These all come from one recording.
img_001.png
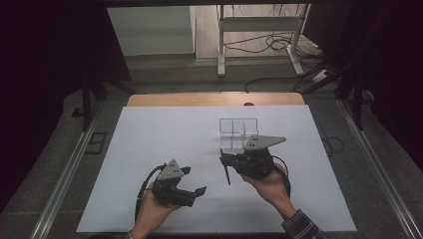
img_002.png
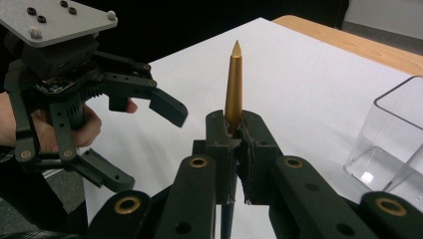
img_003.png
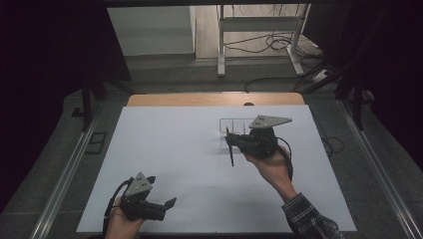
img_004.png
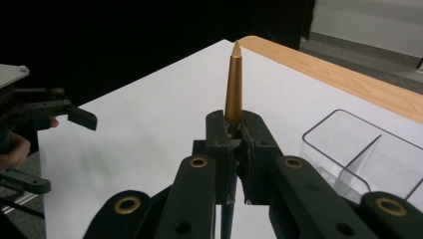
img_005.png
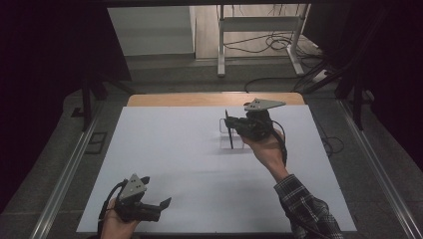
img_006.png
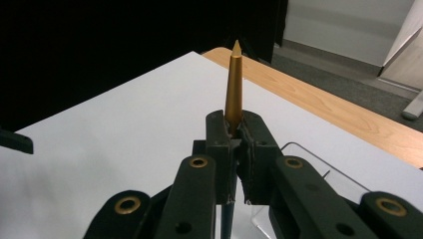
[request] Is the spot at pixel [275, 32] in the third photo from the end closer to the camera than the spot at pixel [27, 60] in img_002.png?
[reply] No.
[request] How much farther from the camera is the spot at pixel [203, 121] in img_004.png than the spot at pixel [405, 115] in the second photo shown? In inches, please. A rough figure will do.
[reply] 7 inches.
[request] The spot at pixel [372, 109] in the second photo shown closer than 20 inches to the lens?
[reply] Yes.
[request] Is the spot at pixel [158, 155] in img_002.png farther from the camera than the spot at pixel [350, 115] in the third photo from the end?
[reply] Yes.
